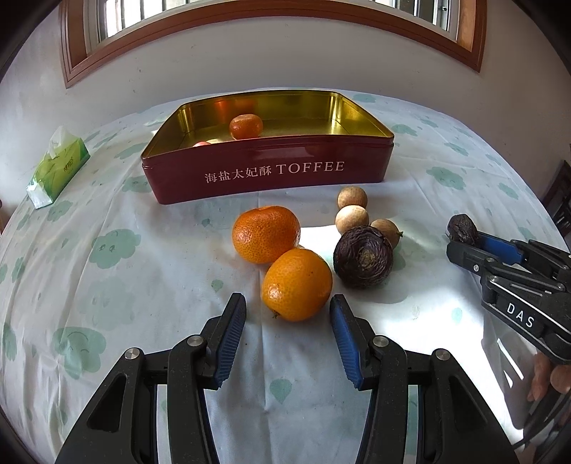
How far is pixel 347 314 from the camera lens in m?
0.094

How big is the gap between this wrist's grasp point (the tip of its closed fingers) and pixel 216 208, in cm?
9.7

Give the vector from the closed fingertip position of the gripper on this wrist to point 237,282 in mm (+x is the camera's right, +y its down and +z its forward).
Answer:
(-32, -9, 5)

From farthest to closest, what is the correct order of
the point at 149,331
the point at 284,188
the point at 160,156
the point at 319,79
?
the point at 319,79 → the point at 284,188 → the point at 160,156 → the point at 149,331

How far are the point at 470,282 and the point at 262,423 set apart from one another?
181 millimetres

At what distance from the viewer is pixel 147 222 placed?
0.549 feet

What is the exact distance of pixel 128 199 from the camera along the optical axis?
0.188 metres

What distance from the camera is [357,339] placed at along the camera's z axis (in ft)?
0.254

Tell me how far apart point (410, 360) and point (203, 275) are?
128 millimetres

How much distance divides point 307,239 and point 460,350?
14.1cm

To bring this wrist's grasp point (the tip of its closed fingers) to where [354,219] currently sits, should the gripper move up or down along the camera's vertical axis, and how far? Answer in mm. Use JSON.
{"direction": "up", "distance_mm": 50}

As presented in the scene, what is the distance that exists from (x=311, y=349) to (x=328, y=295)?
1.26 inches

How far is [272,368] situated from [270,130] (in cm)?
28.0

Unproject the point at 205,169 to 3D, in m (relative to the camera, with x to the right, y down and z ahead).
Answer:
(-0.067, -0.059, 0.164)

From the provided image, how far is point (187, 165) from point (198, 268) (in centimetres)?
8.4

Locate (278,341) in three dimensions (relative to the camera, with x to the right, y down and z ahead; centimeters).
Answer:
(-0.5, 5.6, 11.3)

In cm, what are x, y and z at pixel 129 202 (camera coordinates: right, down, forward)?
(-16.7, -4.1, 18.5)

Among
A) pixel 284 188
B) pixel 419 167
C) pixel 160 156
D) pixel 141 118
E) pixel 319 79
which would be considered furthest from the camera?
pixel 319 79

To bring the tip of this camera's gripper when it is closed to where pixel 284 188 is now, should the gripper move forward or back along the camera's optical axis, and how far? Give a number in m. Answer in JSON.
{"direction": "forward", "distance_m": 0.063}

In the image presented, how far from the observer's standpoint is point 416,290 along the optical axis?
0.132 metres

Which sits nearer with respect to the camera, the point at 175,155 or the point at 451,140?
the point at 175,155

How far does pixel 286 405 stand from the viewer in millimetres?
90

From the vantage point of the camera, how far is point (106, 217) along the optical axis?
6.83 inches

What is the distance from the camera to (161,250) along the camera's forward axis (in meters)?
0.150

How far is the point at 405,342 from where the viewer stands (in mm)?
110

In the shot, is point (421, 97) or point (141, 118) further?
point (421, 97)

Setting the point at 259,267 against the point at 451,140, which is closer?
the point at 259,267
